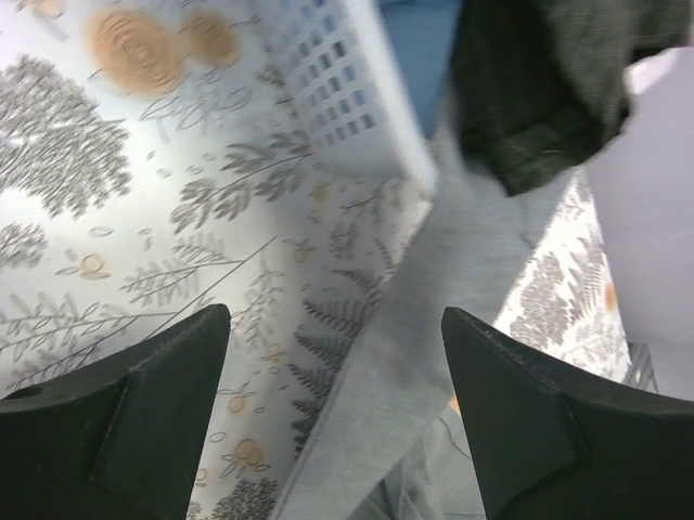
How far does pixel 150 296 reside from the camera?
0.631 ft

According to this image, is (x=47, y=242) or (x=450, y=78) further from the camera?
(x=450, y=78)

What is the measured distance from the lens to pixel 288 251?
0.243 meters

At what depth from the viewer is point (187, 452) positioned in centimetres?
11.2

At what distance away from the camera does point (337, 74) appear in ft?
0.608

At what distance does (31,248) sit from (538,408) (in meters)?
0.183

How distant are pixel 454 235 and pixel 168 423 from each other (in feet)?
0.409

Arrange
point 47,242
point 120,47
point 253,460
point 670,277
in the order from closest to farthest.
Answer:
point 47,242 → point 120,47 → point 253,460 → point 670,277

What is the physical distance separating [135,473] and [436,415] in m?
0.151

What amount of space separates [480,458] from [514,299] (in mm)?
325

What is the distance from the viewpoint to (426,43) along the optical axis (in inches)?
6.99

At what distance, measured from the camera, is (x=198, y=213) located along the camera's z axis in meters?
0.210

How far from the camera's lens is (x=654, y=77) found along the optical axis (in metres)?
0.400

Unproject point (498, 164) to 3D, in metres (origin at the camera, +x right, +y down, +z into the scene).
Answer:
(0.069, -0.043, 0.182)

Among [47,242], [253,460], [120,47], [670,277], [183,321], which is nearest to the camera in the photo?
[183,321]

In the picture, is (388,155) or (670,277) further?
(670,277)

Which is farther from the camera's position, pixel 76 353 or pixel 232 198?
pixel 232 198

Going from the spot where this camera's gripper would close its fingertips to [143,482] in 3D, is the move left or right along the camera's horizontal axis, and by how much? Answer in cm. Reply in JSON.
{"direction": "left", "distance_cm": 3.9}

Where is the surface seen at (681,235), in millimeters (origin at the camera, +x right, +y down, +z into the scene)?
(454, -38, 556)

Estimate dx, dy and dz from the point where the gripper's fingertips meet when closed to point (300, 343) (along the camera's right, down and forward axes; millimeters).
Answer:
(-20, 28, 95)

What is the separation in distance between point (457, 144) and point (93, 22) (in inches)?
6.58

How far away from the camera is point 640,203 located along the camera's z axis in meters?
0.568

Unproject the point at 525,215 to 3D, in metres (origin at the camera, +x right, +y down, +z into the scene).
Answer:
(0.087, -0.023, 0.197)

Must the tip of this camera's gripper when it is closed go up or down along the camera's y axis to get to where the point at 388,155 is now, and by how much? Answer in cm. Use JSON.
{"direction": "up", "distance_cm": 6.5}

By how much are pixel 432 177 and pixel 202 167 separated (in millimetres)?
116

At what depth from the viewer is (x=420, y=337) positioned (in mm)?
190

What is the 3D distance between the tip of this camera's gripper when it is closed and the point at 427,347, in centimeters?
6.2
